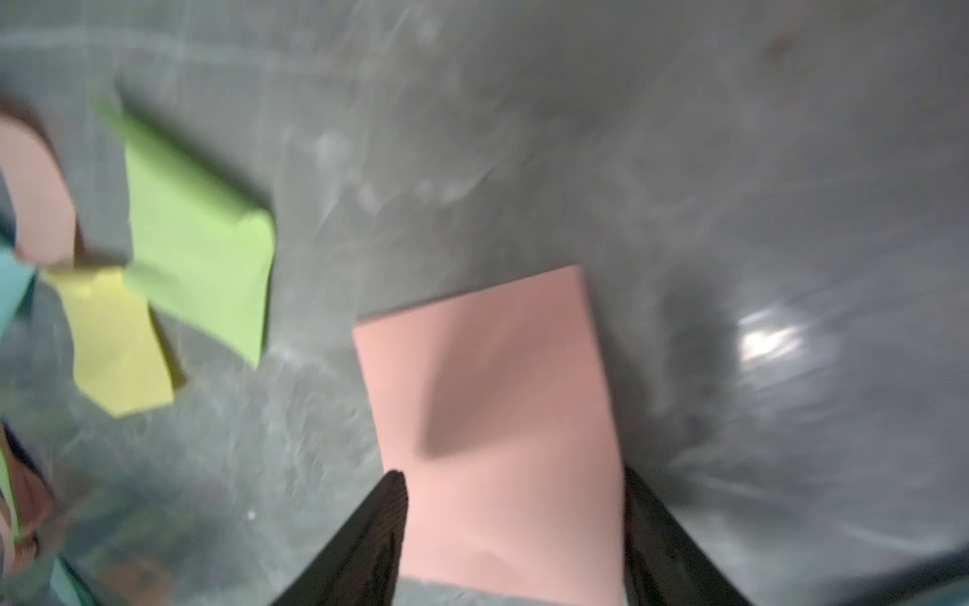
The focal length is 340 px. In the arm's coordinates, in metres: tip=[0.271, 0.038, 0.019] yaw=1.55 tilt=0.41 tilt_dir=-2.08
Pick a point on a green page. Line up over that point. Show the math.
Green page: pixel (203, 238)
Spot straight below the gripper: (509, 468)
Offset right in the picture: about -0.122 m
Offset up in the picture: about 0.058 m
Picture right, in the arm's axes = (cos(yaw), sin(yaw)) = (cos(1.55), sin(1.55)) = (0.021, 1.000)
Picture up, in the arm's axes = (-sin(yaw), cos(yaw)) = (-1.000, 0.021)
Move = offset right * picture right + offset up * picture up = -0.122 * (0.021, 1.000) + 0.058 * (-1.000, 0.021) = (-0.061, -0.121) m
New position = tip + move = (0.271, 0.038) + (-0.061, -0.121) = (0.210, -0.083) m
Distance to move = sqrt((-0.061)^2 + (-0.121)^2) = 0.136 m
Already lined up (within 0.02 m)? 0.136 >= 0.02, so no
